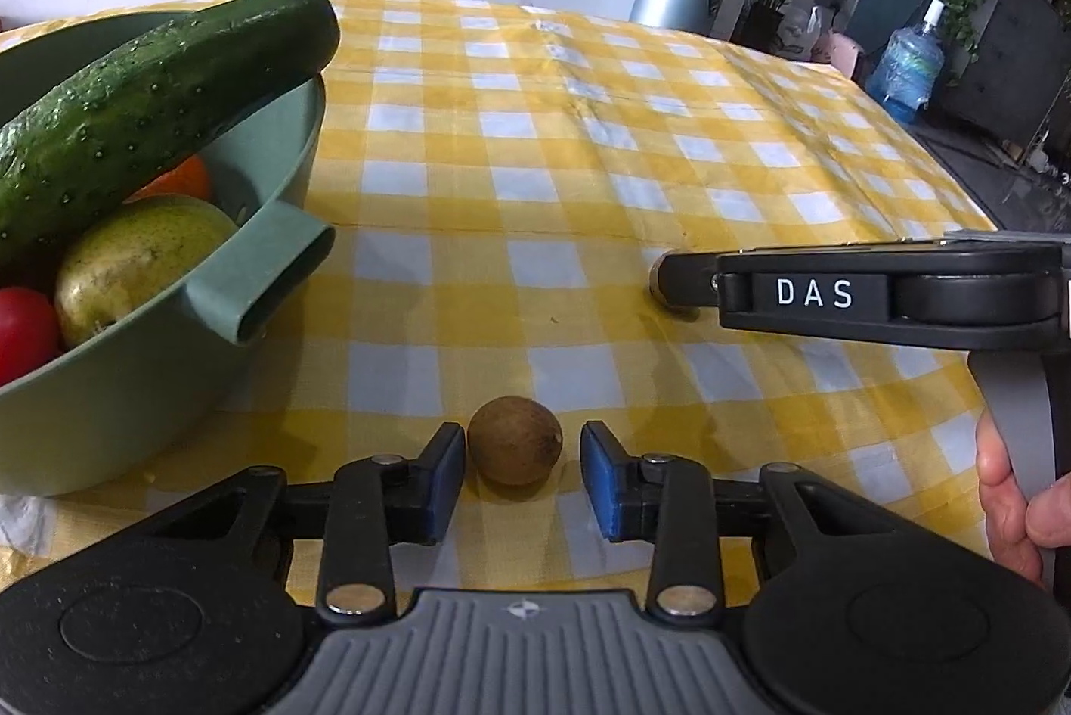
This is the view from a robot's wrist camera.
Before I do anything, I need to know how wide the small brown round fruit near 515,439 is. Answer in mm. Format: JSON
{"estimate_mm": 27}

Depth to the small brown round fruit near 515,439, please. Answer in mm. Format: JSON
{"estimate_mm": 155}

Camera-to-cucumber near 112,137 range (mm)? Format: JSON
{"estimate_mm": 107}

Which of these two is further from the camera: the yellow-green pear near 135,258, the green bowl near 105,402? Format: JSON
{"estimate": "yellow-green pear"}

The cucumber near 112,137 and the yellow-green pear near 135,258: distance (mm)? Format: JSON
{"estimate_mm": 31}

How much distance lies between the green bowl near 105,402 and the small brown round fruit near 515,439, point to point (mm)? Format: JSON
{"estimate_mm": 106}

